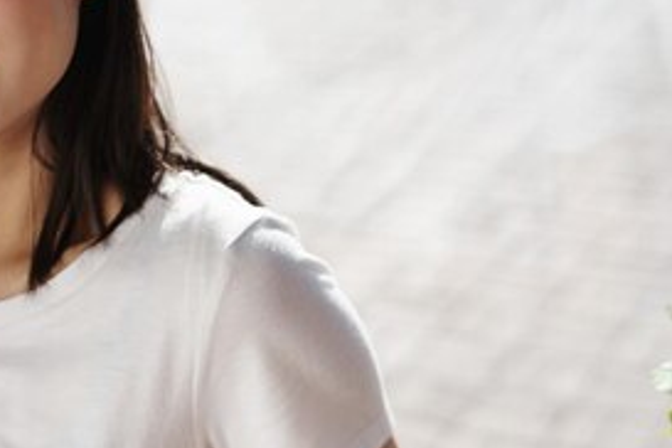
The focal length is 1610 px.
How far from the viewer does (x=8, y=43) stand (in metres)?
1.17

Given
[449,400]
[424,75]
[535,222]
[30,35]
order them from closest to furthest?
[30,35] → [449,400] → [535,222] → [424,75]

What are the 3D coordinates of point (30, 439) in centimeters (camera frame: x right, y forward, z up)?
(-24, 128, -17)

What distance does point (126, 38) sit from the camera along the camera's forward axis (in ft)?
4.23

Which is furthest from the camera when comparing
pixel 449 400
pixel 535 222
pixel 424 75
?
pixel 424 75

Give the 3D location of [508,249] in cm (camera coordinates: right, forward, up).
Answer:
(39, 373, -6)

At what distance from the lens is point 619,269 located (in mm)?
3628

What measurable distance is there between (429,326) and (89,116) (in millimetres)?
2220

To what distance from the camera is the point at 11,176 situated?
133cm

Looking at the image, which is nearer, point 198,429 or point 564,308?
point 198,429

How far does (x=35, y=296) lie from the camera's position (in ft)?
4.20

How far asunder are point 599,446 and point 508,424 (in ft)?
0.57

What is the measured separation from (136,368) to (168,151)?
0.20 m

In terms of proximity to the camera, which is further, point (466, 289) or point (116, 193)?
point (466, 289)

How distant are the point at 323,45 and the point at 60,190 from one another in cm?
376

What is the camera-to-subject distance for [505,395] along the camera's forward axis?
127 inches

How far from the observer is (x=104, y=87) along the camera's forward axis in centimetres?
129

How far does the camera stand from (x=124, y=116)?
1.30 metres

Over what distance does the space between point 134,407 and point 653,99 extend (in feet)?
11.2

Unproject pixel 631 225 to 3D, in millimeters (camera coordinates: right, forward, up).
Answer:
(679, 3812, -4)

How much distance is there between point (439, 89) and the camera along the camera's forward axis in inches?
183

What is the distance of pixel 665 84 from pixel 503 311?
131cm

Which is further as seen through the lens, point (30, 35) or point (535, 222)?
point (535, 222)
